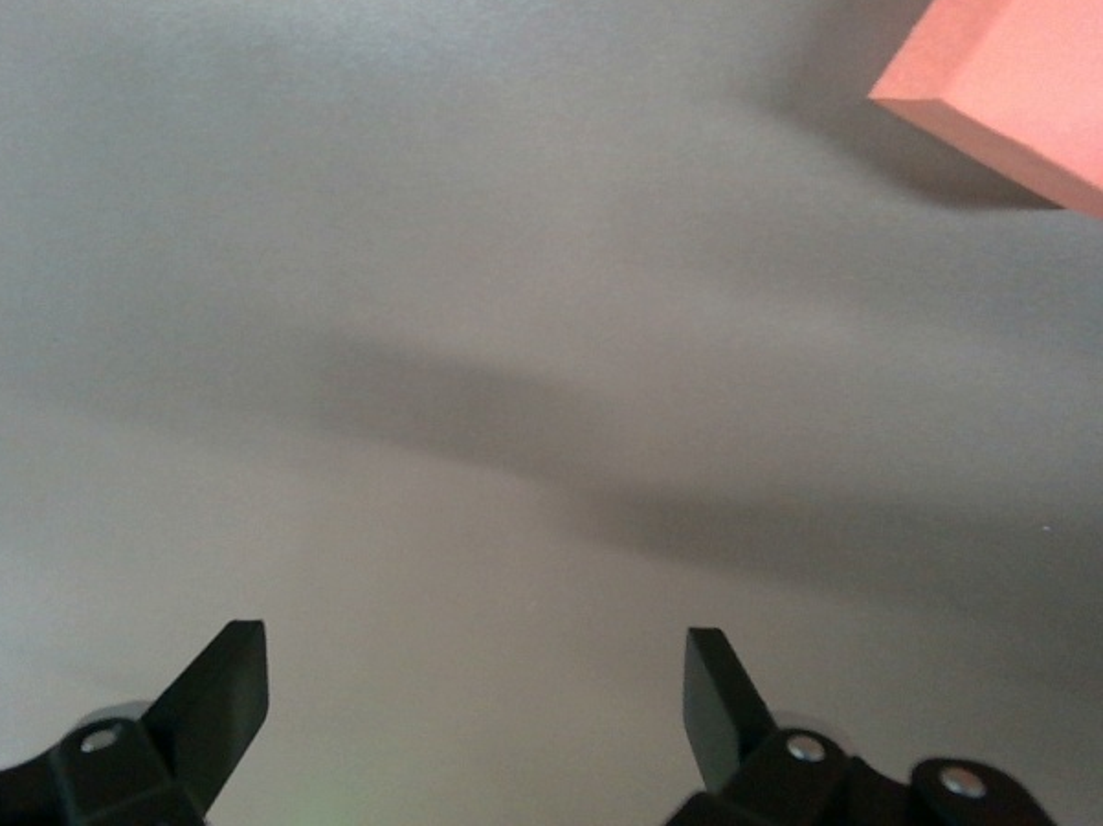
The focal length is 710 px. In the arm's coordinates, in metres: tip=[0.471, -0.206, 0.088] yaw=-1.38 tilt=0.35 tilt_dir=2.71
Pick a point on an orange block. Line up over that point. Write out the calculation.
Orange block: at (1010, 61)
Where the gripper would land: (548, 473)
Gap right in the picture ≈ 0.098 m
Gap up in the picture ≈ 0.126 m
Picture right, in the arm's axes = (cos(yaw), sin(yaw)) = (cos(-1.38), sin(-1.38)) = (0.190, -0.982)
Picture up, in the arm's axes = (-sin(yaw), cos(yaw)) = (0.982, 0.190)
Move = gap right × picture right + gap up × picture up = 0.098 × (0.190, -0.982) + 0.126 × (0.982, 0.190) = (0.142, -0.072) m
New position = tip + move = (0.471, -0.206) + (0.142, -0.072) = (0.613, -0.278) m
Length of the move = √(0.142² + (-0.072)²) = 0.159 m
Lined up already (within 0.02 m)? 0.159 ≥ 0.02, so no
